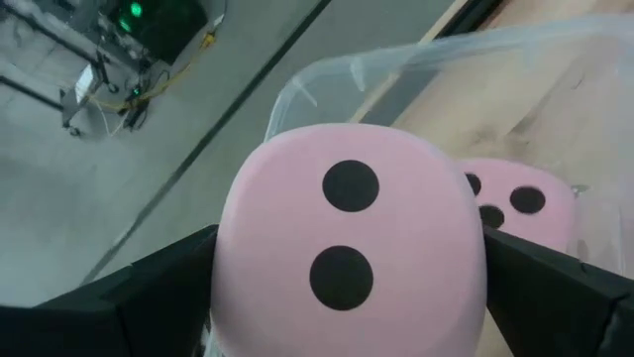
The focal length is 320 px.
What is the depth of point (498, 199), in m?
0.187
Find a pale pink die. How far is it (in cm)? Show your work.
Pixel: (349, 278)
Opposite edges: (218, 240), (482, 240)
Size in the image = 482 - 218 = 264 px
Actual size ≈ 7.4 cm
Depth = focal length × actual size / size in the image = 320 × 7.4 / 264 = 9.0 cm
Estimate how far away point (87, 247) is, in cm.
204.5
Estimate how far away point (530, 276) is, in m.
0.078
